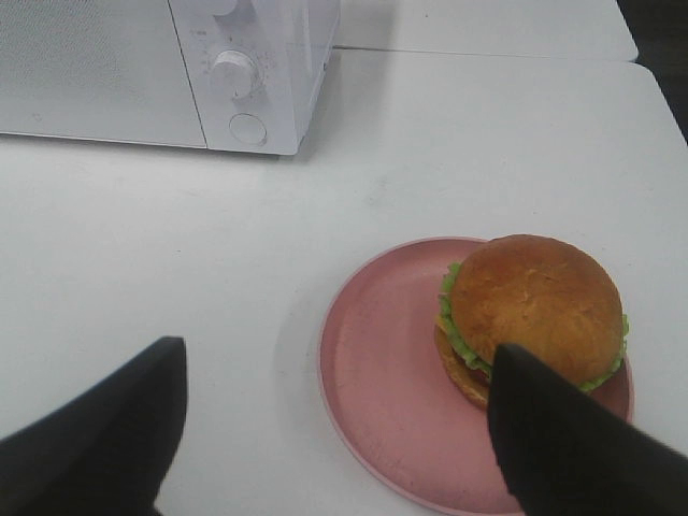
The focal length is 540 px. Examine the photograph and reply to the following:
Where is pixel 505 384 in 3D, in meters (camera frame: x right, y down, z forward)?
(0.033, 0.030, 0.112)

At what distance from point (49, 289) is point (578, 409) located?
0.46 meters

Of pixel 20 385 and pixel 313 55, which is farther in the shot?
pixel 313 55

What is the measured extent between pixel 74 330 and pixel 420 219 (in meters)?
0.30

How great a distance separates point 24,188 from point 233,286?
25.8 cm

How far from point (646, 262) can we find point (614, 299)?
16.7 cm

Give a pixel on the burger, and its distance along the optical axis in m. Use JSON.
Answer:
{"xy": [532, 307], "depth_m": 0.307}

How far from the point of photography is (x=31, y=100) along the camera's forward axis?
1.752ft

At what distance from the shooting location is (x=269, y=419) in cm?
37.0

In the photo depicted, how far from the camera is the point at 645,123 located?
583mm

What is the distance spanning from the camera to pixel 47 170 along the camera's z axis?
21.82 inches

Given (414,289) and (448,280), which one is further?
(414,289)

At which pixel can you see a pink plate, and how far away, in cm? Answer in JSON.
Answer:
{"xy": [375, 367], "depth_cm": 38.8}

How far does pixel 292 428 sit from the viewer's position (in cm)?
36.6

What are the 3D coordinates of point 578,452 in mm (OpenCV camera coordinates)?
(37, 34, 85)

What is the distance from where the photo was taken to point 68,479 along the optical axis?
0.07 metres

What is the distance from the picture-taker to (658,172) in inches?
20.88

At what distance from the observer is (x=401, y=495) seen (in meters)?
0.32

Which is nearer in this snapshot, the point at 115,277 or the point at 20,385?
the point at 20,385
